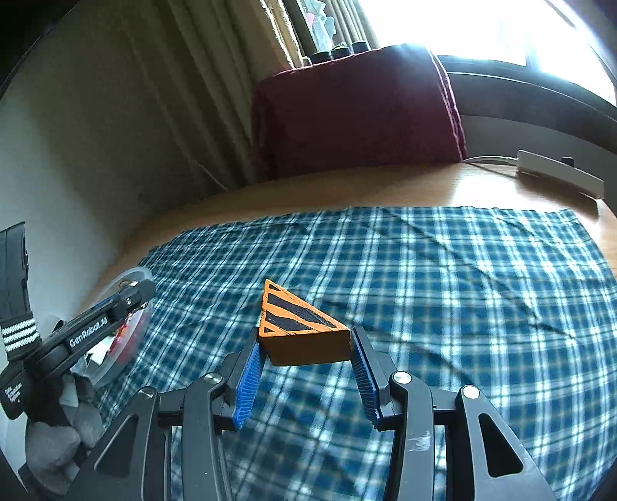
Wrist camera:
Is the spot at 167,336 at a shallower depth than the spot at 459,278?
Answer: no
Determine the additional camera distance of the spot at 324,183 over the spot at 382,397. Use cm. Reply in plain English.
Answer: That's about 37.2 cm.
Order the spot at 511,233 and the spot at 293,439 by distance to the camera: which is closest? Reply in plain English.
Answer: The spot at 293,439, by the look of it.
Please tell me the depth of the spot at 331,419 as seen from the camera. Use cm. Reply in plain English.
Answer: It's 14.1 cm away.
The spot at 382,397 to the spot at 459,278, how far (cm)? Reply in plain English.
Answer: About 16.0 cm apart.
